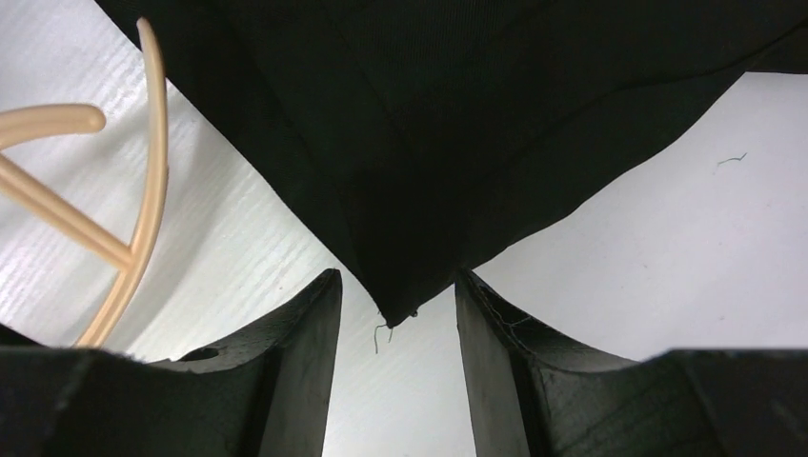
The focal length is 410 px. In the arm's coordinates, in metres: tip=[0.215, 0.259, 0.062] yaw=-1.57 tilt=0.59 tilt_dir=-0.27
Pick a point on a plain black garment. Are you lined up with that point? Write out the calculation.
Plain black garment: at (433, 119)
Spot straight below the gripper: (380, 232)
Gap right in the image ≈ 0.023 m
Gap up in the image ≈ 0.052 m
Image right, in the arm's axes = (cos(yaw), sin(yaw)) = (cos(-1.57), sin(-1.57)) = (0.001, -1.000)
Image up, in the arm's axes = (-sin(yaw), cos(yaw)) = (1.000, 0.001)
Move = gap right * image right + gap up * image up = 0.023 * (0.001, -1.000) + 0.052 * (1.000, 0.001) = (0.052, -0.023) m
Target = tip + move = (0.215, 0.259) + (0.052, -0.023) = (0.267, 0.236) m
Distance to move = sqrt(0.052^2 + (-0.023)^2) = 0.057 m
Lined up (within 0.02 m)? 0.057 >= 0.02, so no
